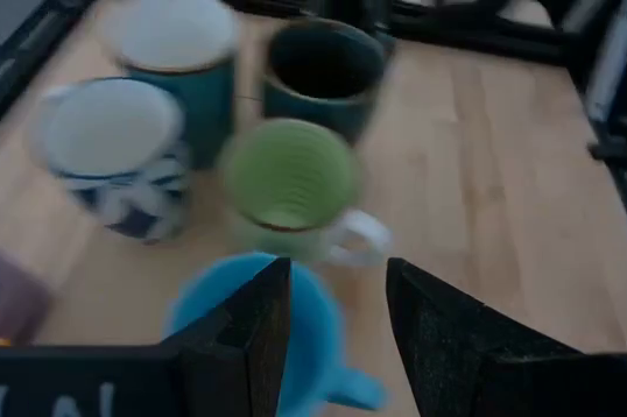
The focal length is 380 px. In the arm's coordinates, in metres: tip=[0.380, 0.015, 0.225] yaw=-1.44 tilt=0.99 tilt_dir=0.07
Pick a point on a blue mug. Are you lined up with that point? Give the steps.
Blue mug: pixel (321, 382)
Going straight down, the gripper lands at: (315, 364)
Offset right in the image ≈ 0.003 m
Offset up in the image ≈ -0.009 m
Image right, in the arm's axes = (cos(yaw), sin(yaw)) = (cos(-1.44), sin(-1.44)) = (0.130, -0.991)
Image up, in the arm's axes = (-sin(yaw), cos(yaw)) = (0.991, 0.130)
Move = offset right × image right + offset up × image up = 0.003 × (0.130, -0.991) + (-0.009) × (0.991, 0.130) = (-0.009, -0.004) m
Goal = tip + move = (0.380, 0.015) + (-0.009, -0.004) = (0.371, 0.011) m
Distance to move = √((-0.009)² + (-0.004)²) = 0.010 m
Lined up (within 0.02 m)? 0.010 < 0.02, so yes
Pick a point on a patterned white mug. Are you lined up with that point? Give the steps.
Patterned white mug: pixel (107, 146)
Going straight down, the gripper lands at: (315, 364)
Offset right in the image ≈ -0.123 m
Offset up in the image ≈ 0.110 m
Image right, in the arm's axes = (cos(yaw), sin(yaw)) = (cos(-1.44), sin(-1.44)) = (0.130, -0.991)
Image up, in the arm's axes = (-sin(yaw), cos(yaw)) = (0.991, 0.130)
Move = offset right × image right + offset up × image up = -0.123 × (0.130, -0.991) + 0.110 × (0.991, 0.130) = (0.093, 0.136) m
Goal = tip + move = (0.380, 0.015) + (0.093, 0.136) = (0.473, 0.151) m
Distance to move = √(0.093² + 0.136²) = 0.165 m
Lined up (within 0.02 m)? 0.165 ≥ 0.02, so no
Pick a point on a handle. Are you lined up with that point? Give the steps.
Handle: pixel (359, 223)
Going straight down, the gripper lands at: (315, 364)
Offset right in the image ≈ 0.028 m
Offset up in the image ≈ 0.086 m
Image right, in the arm's axes = (cos(yaw), sin(yaw)) = (cos(-1.44), sin(-1.44)) = (0.130, -0.991)
Image up, in the arm's axes = (-sin(yaw), cos(yaw)) = (0.991, 0.130)
Move = offset right × image right + offset up × image up = 0.028 × (0.130, -0.991) + 0.086 × (0.991, 0.130) = (0.089, -0.017) m
Goal = tip + move = (0.380, 0.015) + (0.089, -0.017) = (0.469, -0.002) m
Distance to move = √(0.089² + (-0.017)²) = 0.091 m
Lined up (within 0.02 m)? 0.091 ≥ 0.02, so no
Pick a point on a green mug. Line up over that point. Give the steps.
Green mug: pixel (289, 164)
Going straight down, the gripper lands at: (315, 364)
Offset right in the image ≈ -0.017 m
Offset up in the image ≈ 0.138 m
Image right, in the arm's axes = (cos(yaw), sin(yaw)) = (cos(-1.44), sin(-1.44)) = (0.130, -0.991)
Image up, in the arm's axes = (-sin(yaw), cos(yaw)) = (0.991, 0.130)
Move = offset right × image right + offset up × image up = -0.017 × (0.130, -0.991) + 0.138 × (0.991, 0.130) = (0.135, 0.035) m
Goal = tip + move = (0.380, 0.015) + (0.135, 0.035) = (0.515, 0.050) m
Distance to move = √(0.135² + 0.035²) = 0.139 m
Lined up to begin with (within 0.02 m)? 0.139 ≥ 0.02, so no
